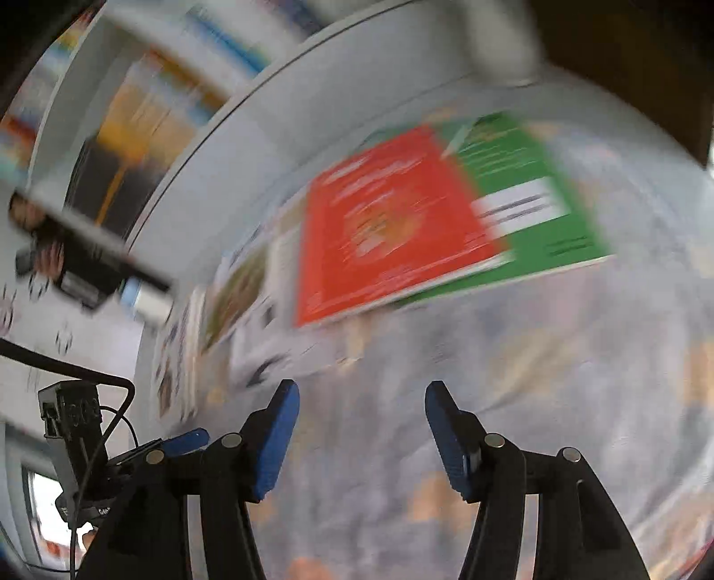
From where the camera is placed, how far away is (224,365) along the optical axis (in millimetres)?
308

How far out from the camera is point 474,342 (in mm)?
165

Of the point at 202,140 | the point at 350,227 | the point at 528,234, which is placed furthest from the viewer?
the point at 202,140

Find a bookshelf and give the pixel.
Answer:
[147,98]

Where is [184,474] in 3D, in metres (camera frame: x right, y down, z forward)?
(-0.055, 0.051, 0.062)

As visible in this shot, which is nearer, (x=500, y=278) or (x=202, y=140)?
(x=500, y=278)

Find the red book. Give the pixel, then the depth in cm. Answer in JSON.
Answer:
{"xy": [393, 223], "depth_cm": 24.1}

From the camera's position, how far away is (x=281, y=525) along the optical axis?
0.590ft

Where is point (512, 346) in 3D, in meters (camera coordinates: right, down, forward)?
(0.093, 0.022, 0.149)

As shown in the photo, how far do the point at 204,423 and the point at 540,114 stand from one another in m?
0.561

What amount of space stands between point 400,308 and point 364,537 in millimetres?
174

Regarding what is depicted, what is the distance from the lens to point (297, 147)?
1.382ft

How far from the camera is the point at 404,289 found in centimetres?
20.5

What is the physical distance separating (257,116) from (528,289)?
1.524 ft

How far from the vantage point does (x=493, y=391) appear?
14.6 centimetres

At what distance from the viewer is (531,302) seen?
15.1 centimetres

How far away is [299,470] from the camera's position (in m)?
0.196

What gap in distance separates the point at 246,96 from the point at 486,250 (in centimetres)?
43.2

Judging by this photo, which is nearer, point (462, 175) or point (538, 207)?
point (538, 207)
